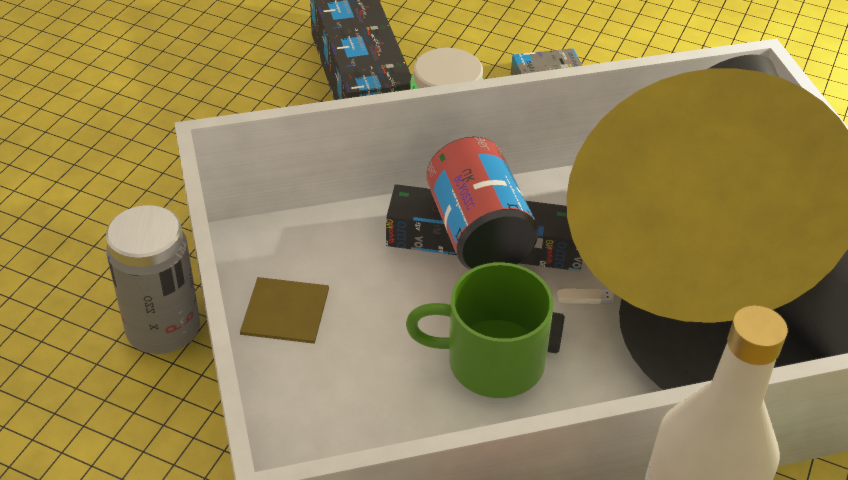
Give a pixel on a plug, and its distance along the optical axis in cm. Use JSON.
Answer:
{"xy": [585, 296], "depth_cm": 106.5}

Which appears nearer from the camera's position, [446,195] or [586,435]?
[586,435]

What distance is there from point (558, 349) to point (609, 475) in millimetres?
155

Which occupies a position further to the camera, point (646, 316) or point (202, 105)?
point (202, 105)

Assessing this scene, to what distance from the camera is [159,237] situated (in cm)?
94.2

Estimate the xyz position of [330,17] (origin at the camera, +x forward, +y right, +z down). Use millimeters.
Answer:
(1271, -102, -243)

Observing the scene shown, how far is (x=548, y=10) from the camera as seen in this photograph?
1409 mm

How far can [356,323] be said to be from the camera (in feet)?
3.426

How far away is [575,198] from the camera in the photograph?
1.033 metres

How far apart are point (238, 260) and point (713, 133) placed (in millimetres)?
450

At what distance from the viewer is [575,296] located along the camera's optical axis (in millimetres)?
1065

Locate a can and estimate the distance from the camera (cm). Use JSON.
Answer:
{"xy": [481, 203], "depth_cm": 99.1}

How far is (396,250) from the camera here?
1110 mm

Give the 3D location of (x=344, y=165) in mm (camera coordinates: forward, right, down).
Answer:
(1125, -77, -72)

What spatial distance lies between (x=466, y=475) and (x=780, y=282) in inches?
12.15

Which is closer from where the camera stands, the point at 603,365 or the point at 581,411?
the point at 581,411

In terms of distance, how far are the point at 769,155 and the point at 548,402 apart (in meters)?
0.286

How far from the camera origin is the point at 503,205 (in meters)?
0.987

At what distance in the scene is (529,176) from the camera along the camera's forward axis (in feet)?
3.906
